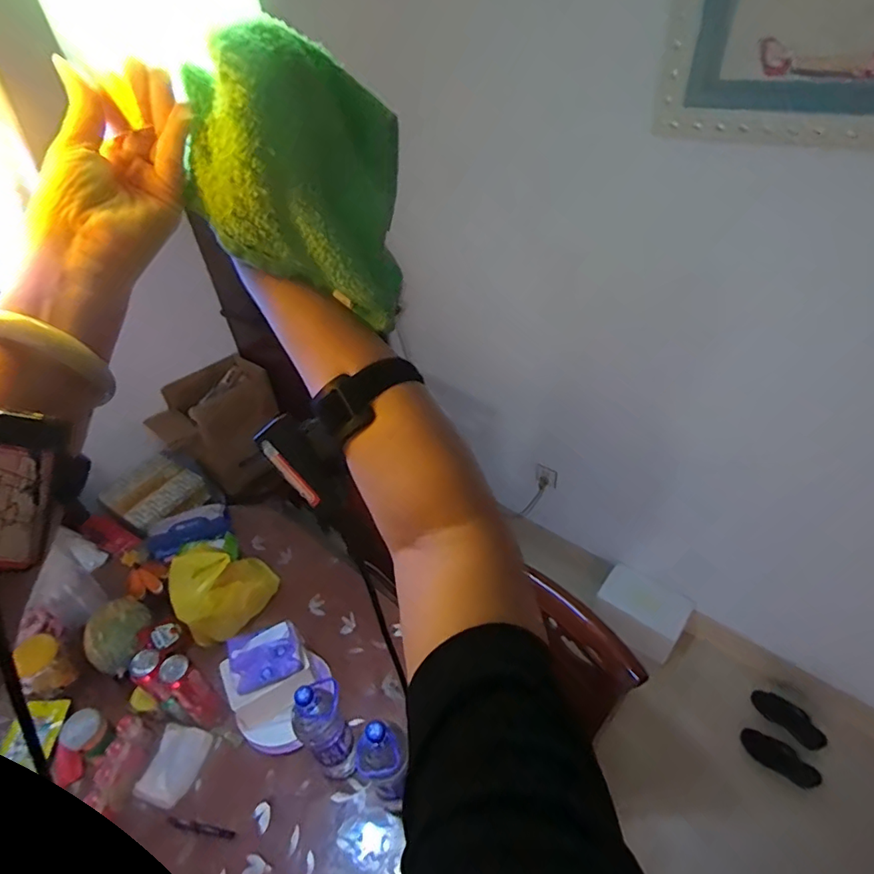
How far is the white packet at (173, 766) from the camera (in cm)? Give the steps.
Edges: (197, 727), (155, 806)
Real size parallel to the image plane ≈ 18.1 cm
Size in pixels = √((197 - 155)² + (806 - 727)²) = 89 px
Focal length ≈ 510 px
Distance from the camera = focal length × real size / size in pixels = 510 × 18.1 / 89 = 103.7 cm
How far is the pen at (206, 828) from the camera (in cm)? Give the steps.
Edges: (168, 822), (236, 835)
Real size parallel to the image plane ≈ 13.1 cm
Size in pixels = √((236 - 168)² + (835 - 822)²) = 69 px
Distance from the camera = focal length × real size / size in pixels = 510 × 13.1 / 69 = 96.8 cm
